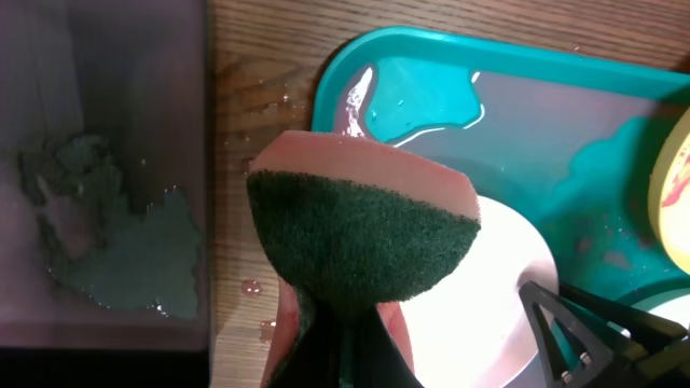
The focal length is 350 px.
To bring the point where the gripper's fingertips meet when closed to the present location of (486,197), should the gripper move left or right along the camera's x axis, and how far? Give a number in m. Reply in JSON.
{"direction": "right", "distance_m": 0.093}

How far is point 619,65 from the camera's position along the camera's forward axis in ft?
0.709

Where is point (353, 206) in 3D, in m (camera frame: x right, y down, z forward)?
(0.001, 0.002, 0.078)

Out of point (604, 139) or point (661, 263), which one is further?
point (661, 263)

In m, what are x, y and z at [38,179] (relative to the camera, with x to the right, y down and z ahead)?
(-0.193, -0.010, 0.217)

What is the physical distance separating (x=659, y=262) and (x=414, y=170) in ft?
0.983

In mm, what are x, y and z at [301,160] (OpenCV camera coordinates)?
(-11, -8, 82)

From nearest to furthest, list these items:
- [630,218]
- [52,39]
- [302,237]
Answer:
[302,237], [52,39], [630,218]

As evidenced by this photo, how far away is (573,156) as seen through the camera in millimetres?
239

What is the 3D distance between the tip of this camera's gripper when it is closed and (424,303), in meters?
0.185

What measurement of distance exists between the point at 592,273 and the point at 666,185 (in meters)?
0.080

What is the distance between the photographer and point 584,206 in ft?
0.825

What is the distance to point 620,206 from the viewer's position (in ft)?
0.833

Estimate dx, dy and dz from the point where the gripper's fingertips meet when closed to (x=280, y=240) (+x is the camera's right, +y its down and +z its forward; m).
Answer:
(-0.015, -0.023, -0.012)

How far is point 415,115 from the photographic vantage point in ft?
0.729

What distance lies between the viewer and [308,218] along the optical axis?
80 millimetres

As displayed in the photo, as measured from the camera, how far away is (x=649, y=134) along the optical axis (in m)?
0.238

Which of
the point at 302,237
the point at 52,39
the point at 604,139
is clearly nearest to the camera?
the point at 302,237

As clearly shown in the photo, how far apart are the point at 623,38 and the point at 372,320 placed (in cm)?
25.4

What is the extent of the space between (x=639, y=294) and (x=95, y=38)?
0.421 metres

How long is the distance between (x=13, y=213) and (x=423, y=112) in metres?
0.270

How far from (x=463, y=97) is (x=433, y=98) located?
0.019m

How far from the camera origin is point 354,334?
7.7cm

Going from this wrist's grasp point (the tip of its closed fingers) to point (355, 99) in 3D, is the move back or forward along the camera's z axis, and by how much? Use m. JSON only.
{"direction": "forward", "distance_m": 0.121}

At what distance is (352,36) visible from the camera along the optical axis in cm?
20.7

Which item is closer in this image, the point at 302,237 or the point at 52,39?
the point at 302,237

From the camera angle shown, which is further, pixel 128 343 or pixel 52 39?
pixel 128 343
